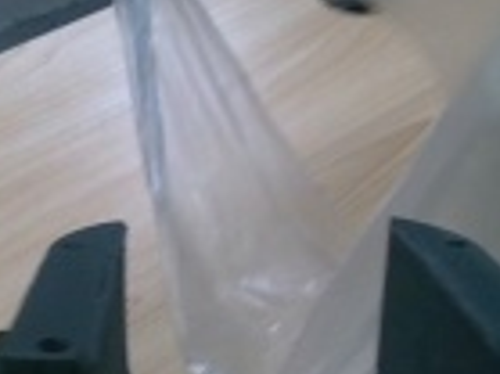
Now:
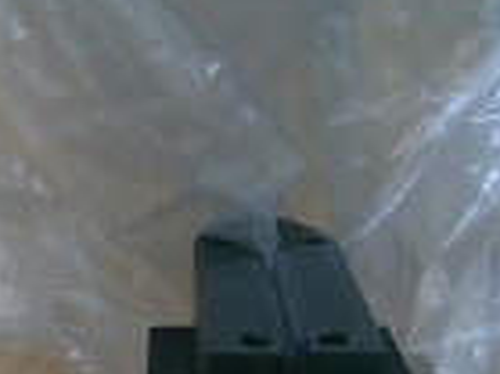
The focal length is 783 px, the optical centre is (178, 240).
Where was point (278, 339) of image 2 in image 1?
on the gripper
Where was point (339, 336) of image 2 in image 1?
on the gripper
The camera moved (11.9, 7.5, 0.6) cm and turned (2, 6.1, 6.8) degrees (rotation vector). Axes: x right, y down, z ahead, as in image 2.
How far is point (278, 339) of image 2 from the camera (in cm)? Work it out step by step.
Match in image 1: it moves with the camera, so can't triangulate
Estimated depth ≈ 8.4 cm
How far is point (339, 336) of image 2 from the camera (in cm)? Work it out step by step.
Match in image 1: it moves with the camera, so can't triangulate
Estimated depth ≈ 8.4 cm
